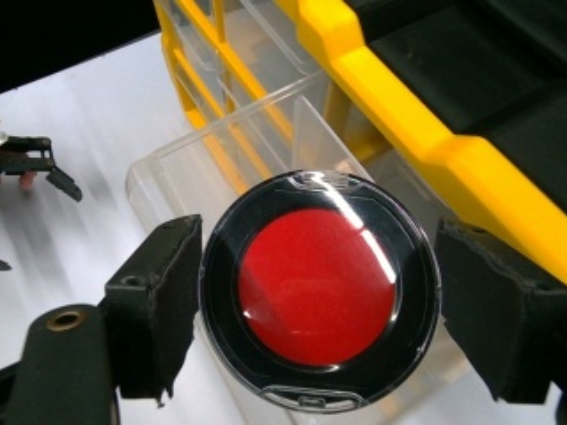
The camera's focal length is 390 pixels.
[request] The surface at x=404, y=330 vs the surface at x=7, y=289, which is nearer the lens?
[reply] the surface at x=404, y=330
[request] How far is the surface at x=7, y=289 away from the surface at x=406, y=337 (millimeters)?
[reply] I'd say 466 millimeters.
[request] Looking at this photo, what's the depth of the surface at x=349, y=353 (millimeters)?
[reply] About 79 millimeters.
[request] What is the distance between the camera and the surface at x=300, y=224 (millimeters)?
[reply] About 86 millimeters from the camera.
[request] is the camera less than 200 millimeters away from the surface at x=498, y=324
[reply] Yes
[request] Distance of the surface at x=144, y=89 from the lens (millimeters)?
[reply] Around 529 millimeters.
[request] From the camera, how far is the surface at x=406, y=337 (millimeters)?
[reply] The surface at x=406, y=337 sits about 79 millimeters away.
